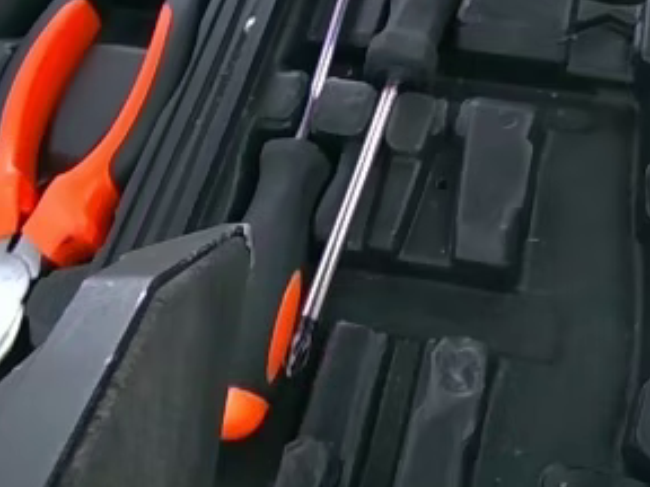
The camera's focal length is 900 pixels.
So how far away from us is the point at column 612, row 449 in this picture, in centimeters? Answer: About 21.5 centimeters from the camera.
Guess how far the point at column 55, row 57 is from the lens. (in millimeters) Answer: Estimated at 287 millimeters.
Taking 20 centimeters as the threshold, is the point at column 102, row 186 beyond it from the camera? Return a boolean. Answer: true
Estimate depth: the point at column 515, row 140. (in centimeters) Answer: The depth is 24.6 centimeters.
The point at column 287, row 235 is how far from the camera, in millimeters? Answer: I'd say 246 millimeters.
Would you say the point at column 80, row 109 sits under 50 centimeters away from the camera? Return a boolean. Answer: true
